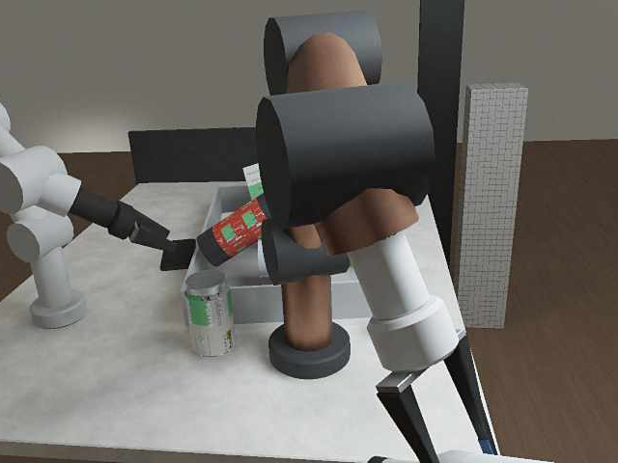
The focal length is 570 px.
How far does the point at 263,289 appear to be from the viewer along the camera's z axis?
1024mm

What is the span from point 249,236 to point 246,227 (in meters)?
0.02

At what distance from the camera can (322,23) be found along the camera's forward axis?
626mm

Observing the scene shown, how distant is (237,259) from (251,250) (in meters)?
0.06

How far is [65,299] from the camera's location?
1.07 m

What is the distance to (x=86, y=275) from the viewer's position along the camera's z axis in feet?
4.14

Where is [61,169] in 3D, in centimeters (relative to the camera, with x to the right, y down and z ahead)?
(-36.4, -9.2, 82.2)

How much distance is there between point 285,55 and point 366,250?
27.4cm

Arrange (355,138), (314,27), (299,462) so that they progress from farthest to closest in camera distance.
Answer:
(299,462) → (314,27) → (355,138)

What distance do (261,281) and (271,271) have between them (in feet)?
1.12

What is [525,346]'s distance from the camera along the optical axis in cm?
243.6

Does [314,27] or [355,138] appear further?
[314,27]

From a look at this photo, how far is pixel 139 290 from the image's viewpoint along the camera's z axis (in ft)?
3.89

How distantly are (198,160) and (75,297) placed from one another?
83.2cm

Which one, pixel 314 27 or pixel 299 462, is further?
pixel 299 462

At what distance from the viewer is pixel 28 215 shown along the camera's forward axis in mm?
997

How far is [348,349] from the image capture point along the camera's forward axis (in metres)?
0.92

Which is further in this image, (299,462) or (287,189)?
(299,462)

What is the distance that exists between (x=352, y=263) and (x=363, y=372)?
49.4 centimetres

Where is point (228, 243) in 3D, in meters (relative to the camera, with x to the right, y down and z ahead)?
(-0.160, 0.024, 1.127)

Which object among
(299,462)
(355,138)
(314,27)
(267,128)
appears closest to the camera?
(355,138)

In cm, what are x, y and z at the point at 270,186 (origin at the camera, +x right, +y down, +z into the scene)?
(-3.0, -3.6, 45.4)

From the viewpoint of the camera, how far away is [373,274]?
0.44 m
